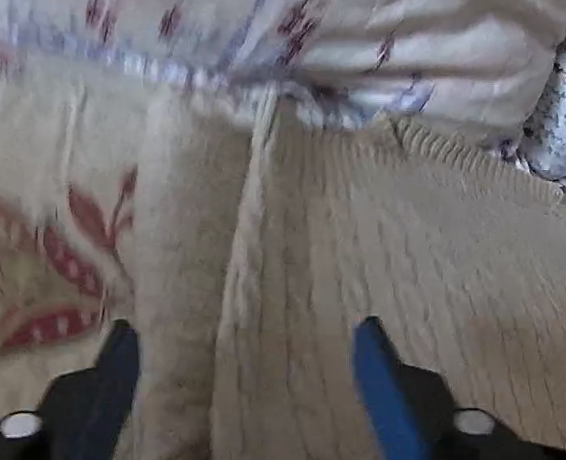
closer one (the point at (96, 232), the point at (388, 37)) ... the point at (96, 232)
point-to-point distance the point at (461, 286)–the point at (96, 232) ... 18.6 cm
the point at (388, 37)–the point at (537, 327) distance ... 19.0 cm
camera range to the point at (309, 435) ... 15.7 cm
